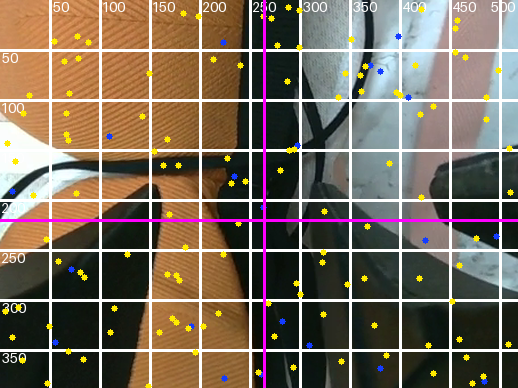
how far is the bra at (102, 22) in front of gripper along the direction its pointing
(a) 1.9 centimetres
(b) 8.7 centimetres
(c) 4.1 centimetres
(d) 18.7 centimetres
c
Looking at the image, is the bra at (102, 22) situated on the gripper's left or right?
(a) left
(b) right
a
